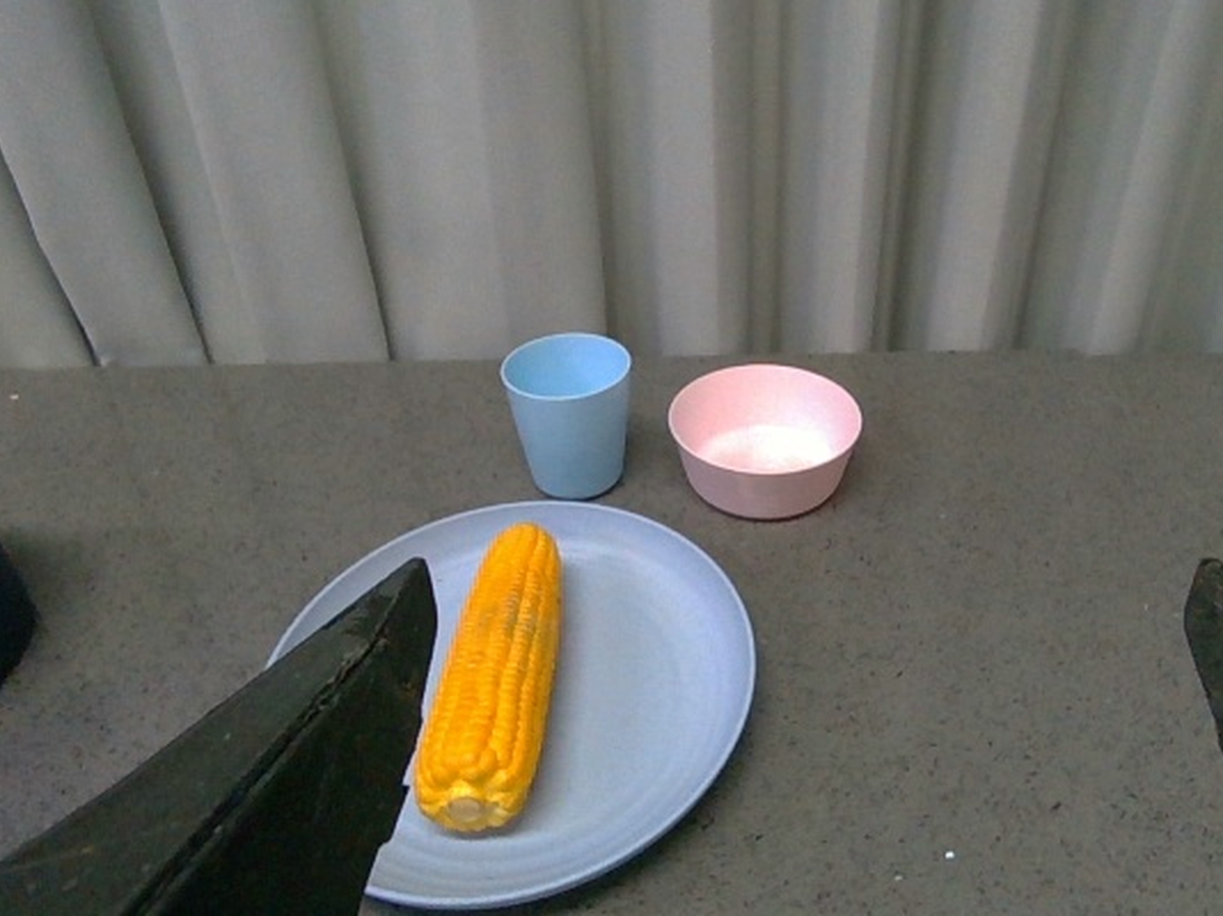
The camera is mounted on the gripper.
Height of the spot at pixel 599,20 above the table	25.3 cm
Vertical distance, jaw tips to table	27.9 cm
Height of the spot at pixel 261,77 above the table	22.8 cm
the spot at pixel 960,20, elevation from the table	25.0 cm
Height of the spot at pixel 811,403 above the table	3.2 cm
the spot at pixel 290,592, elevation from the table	0.0 cm
